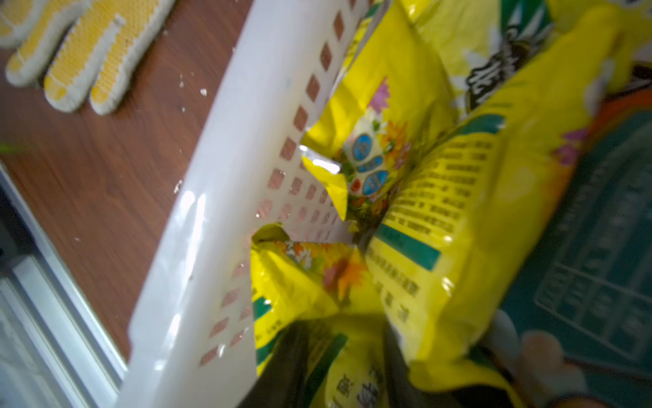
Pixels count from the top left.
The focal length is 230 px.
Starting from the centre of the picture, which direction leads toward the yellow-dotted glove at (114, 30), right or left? left
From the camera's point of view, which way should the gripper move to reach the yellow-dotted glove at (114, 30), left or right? left
